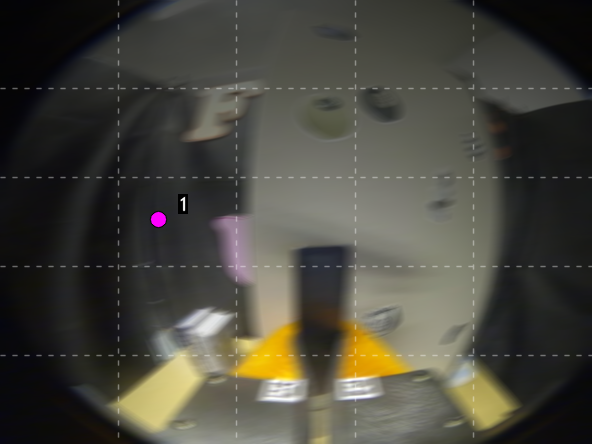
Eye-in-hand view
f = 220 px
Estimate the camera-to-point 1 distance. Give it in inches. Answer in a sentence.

Its depth is about 26.9 in.

